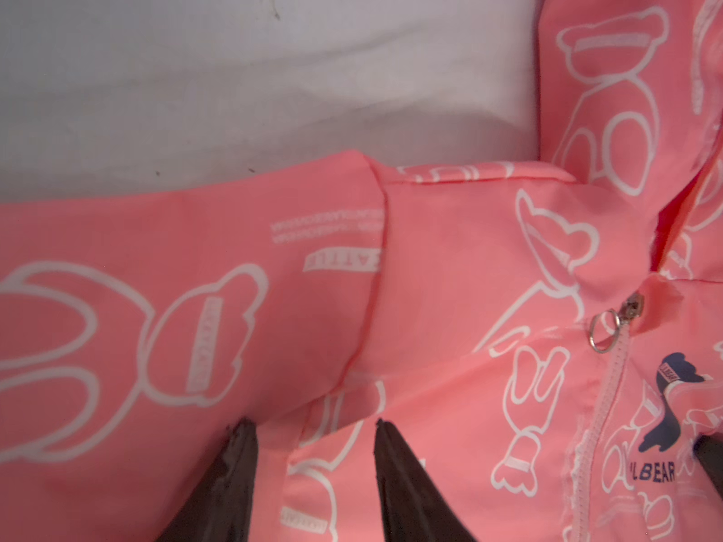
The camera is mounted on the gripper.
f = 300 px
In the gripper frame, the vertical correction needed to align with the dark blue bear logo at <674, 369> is 47 millimeters down.
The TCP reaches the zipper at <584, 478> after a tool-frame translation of 140 millimeters to the right, 80 millimeters down and 34 millimeters forward.
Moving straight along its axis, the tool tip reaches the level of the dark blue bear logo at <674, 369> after 75 millimeters.
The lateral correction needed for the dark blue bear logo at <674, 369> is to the right.
